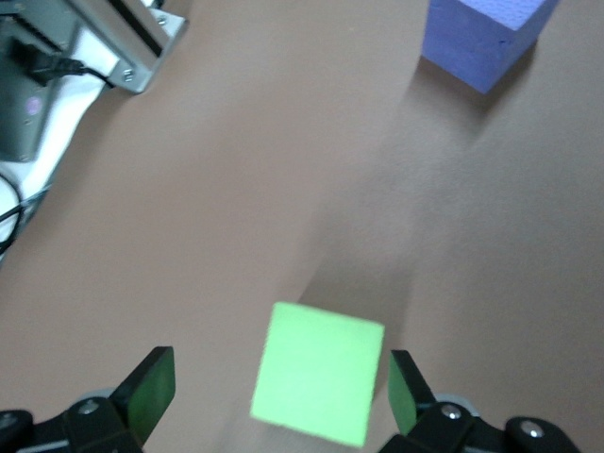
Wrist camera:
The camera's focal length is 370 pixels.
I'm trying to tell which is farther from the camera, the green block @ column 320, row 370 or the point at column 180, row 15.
The point at column 180, row 15 is further away.

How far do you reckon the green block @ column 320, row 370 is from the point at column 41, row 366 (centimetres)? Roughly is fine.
That's roughly 25 centimetres.

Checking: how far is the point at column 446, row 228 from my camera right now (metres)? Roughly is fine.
Maybe 0.25 metres.

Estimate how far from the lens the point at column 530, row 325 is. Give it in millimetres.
It's 226 millimetres away.

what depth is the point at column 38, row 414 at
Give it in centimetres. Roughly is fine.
28 centimetres or so.

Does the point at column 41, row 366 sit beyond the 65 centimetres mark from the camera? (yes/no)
No.

